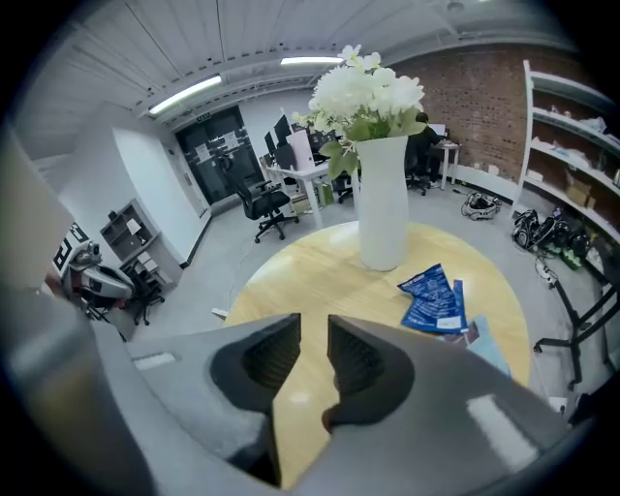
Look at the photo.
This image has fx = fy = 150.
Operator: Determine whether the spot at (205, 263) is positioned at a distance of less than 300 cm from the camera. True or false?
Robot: true
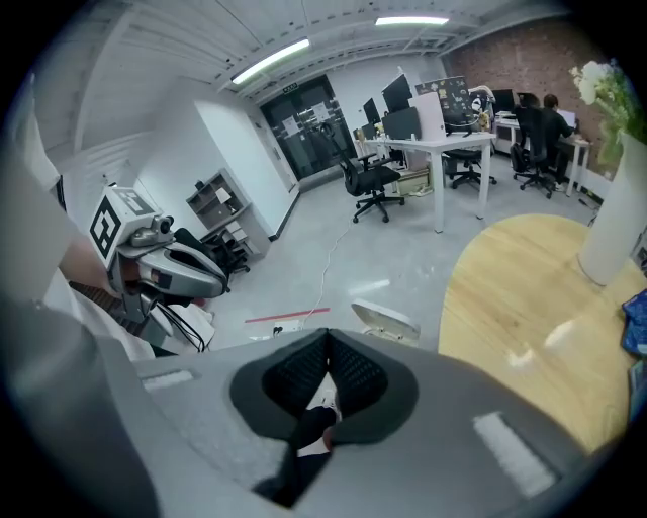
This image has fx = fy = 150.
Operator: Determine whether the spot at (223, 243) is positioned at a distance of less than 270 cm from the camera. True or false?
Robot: true
